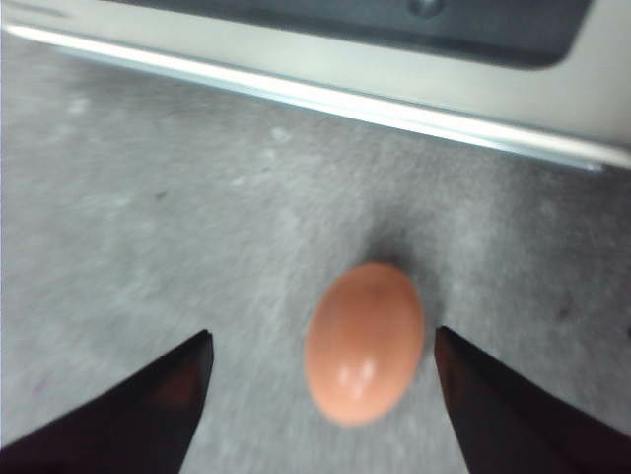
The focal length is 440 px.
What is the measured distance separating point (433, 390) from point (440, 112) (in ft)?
0.360

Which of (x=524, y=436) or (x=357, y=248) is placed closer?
(x=524, y=436)

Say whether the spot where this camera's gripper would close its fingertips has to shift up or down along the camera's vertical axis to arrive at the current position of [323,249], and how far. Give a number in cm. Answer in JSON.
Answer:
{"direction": "up", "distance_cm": 2.3}

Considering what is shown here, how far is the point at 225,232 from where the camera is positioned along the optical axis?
216mm

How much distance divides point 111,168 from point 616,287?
0.795 ft

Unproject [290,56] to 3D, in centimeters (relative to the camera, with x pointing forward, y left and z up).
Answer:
(16.7, 1.2, 6.7)

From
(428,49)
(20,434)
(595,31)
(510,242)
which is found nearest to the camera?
(595,31)

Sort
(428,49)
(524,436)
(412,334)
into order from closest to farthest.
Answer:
(524,436), (428,49), (412,334)

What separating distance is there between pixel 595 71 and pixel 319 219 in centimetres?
12.0

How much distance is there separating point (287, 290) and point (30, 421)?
145 mm

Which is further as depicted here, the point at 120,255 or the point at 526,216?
the point at 120,255

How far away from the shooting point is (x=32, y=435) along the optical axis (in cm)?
7.3

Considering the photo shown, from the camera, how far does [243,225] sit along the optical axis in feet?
0.702

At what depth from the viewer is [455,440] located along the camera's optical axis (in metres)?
0.175

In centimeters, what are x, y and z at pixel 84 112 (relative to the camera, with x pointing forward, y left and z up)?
(25.1, 13.4, 6.9)

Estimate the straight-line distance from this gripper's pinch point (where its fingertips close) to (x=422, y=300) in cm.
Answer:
7.6

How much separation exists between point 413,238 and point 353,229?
0.027m

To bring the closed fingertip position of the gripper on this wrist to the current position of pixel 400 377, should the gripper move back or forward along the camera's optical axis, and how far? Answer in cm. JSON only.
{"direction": "forward", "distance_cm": 3.3}

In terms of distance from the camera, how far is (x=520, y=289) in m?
0.180

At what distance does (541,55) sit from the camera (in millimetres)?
120

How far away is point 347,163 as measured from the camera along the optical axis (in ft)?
0.682

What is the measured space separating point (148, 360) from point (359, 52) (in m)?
0.165

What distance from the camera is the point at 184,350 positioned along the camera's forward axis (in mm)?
107

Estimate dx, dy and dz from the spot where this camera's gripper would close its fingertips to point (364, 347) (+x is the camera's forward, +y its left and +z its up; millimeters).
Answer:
(30, -13, -9)

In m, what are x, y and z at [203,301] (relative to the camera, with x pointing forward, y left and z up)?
(0.211, 0.057, -0.031)

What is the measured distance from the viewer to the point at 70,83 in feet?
0.847

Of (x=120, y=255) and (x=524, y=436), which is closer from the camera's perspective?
(x=524, y=436)
